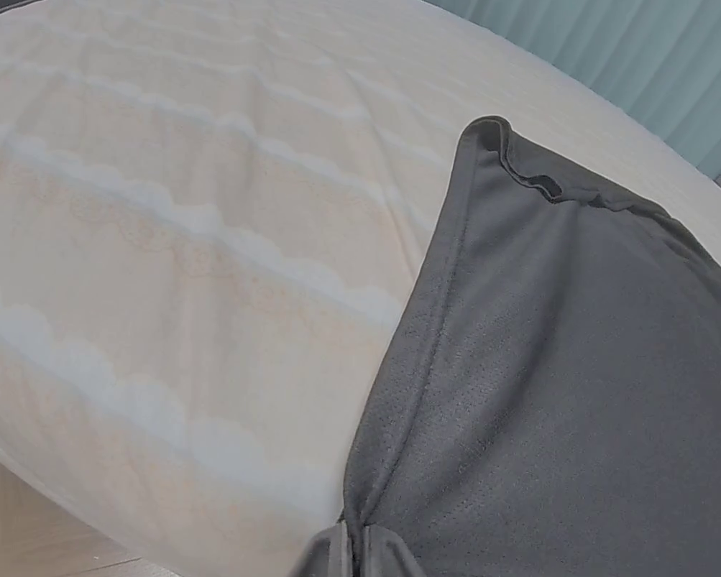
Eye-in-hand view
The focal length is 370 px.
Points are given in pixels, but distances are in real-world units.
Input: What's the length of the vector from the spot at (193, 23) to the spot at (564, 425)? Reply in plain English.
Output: That's roughly 444 millimeters.
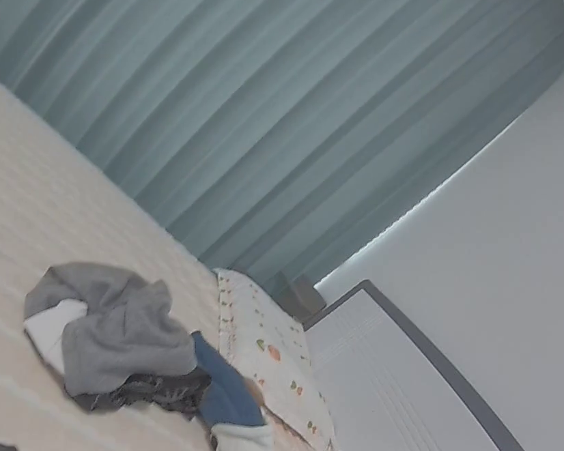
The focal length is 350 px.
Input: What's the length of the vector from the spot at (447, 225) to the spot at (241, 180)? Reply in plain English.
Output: That's roughly 891 millimeters.
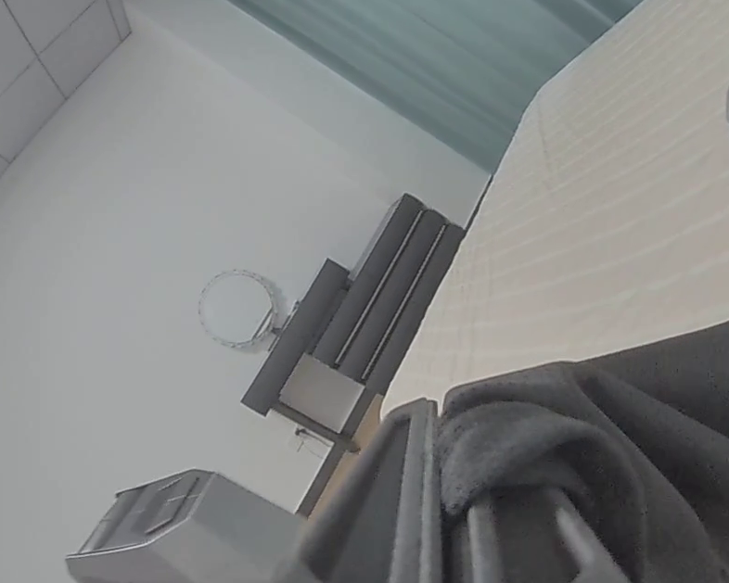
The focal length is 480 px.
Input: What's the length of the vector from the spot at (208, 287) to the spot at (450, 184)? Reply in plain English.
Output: That's roughly 1758 millimeters.
